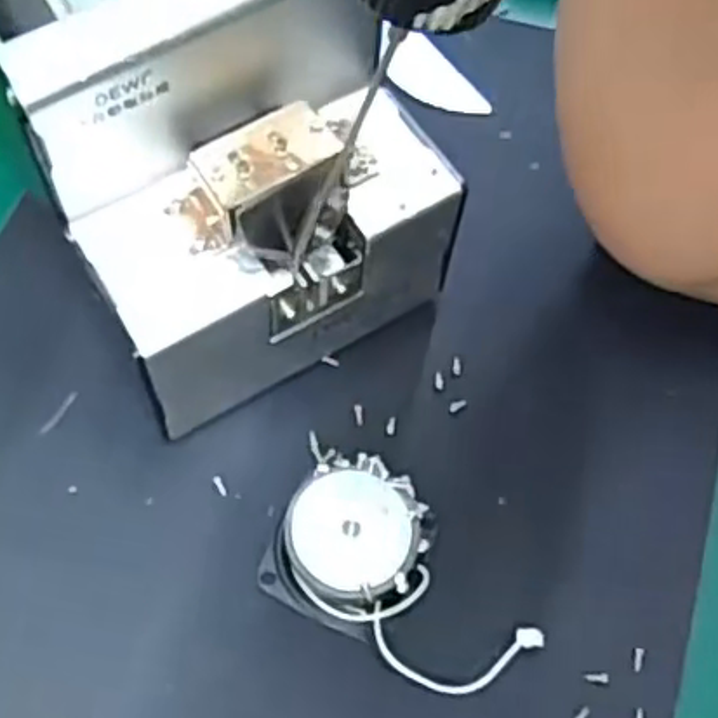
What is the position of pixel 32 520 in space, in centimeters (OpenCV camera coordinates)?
(-12.2, 6.0, 35.2)

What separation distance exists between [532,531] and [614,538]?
0.027m

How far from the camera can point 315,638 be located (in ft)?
1.116

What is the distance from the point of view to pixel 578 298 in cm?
39.1

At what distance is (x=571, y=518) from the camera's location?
361 millimetres

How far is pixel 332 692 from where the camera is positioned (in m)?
0.336

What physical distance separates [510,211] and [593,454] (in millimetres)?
111

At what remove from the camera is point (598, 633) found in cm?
34.5

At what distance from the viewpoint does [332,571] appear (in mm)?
321

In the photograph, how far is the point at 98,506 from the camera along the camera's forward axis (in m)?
0.356

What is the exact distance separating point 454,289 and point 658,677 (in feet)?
0.506

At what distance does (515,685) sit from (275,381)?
5.29 inches

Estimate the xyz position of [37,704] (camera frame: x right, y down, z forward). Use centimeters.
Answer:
(-11.0, 11.6, 32.6)

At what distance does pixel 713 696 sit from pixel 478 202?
0.664ft

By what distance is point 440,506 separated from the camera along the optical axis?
1.181ft

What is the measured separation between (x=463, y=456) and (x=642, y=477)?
62 mm

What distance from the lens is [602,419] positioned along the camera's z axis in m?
0.375

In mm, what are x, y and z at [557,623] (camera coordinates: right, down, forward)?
(64, 87, 343)
